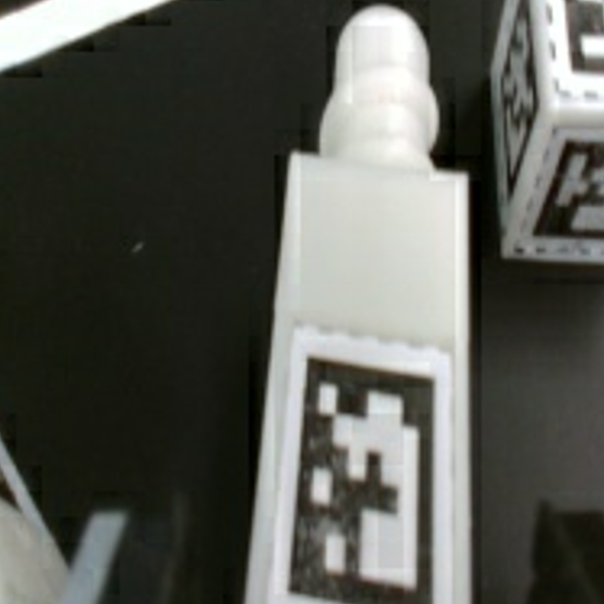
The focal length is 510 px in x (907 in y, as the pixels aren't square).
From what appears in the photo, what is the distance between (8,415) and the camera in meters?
0.113

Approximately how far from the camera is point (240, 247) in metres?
0.119

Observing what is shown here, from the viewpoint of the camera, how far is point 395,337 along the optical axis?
77 mm

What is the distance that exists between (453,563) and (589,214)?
59mm

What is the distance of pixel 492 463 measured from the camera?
10.1 centimetres

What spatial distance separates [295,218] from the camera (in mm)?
84

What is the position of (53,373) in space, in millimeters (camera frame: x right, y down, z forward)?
(-54, 9, 115)

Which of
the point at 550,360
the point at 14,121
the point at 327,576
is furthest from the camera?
the point at 14,121

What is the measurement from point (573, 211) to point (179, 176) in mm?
89

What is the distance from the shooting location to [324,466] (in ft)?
0.240

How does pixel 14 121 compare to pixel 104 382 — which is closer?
pixel 104 382

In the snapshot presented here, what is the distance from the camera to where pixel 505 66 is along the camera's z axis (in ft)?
0.369

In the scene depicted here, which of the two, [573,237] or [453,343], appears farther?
[573,237]

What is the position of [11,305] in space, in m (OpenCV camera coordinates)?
(-0.066, 0.000, 0.120)

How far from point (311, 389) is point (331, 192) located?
20mm

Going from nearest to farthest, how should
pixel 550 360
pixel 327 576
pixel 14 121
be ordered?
pixel 327 576 → pixel 550 360 → pixel 14 121

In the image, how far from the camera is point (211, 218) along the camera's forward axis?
0.400 ft

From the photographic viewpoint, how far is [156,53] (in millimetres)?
136

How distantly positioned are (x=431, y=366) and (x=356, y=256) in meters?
0.015

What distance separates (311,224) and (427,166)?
0.024 m

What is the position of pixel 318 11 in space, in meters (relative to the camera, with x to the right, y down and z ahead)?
(0.004, -0.044, 0.136)

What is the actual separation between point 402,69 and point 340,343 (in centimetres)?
3.7

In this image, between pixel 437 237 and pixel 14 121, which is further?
pixel 14 121
